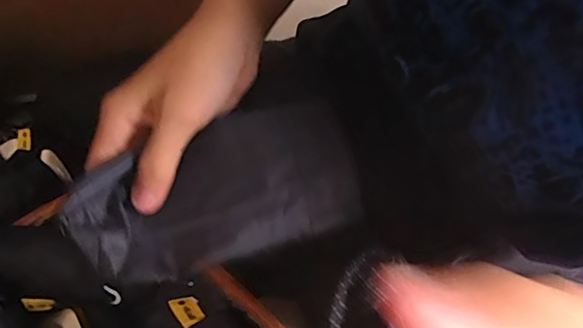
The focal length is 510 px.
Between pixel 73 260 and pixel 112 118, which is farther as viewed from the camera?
pixel 73 260

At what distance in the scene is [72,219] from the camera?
25.7 cm

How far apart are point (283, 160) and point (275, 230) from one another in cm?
4.1

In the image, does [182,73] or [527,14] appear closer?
[527,14]

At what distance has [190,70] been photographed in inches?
10.82

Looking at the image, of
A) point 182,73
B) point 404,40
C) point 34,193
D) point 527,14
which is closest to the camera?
point 527,14

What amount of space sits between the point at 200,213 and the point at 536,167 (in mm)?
191

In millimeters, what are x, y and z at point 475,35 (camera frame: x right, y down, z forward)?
(108, -75, 295)

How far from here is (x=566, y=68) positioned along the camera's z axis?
255 mm

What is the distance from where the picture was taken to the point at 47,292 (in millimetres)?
393

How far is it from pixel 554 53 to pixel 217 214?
195mm

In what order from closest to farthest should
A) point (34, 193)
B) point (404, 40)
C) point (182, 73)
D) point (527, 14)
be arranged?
point (527, 14), point (182, 73), point (404, 40), point (34, 193)

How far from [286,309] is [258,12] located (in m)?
0.34

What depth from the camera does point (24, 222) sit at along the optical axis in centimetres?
43.0

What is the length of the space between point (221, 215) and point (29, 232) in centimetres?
22.3

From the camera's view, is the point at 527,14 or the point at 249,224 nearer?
the point at 527,14

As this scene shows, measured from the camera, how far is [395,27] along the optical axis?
367mm

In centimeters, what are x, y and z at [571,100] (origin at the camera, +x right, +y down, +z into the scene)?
(14.2, -3.2, 25.7)

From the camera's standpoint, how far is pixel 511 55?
28.2cm

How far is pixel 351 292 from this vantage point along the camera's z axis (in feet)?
1.63

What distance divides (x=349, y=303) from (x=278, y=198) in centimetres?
24.6

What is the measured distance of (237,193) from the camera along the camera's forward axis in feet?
0.94

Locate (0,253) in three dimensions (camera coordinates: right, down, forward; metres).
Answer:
(-0.229, 0.070, 0.397)
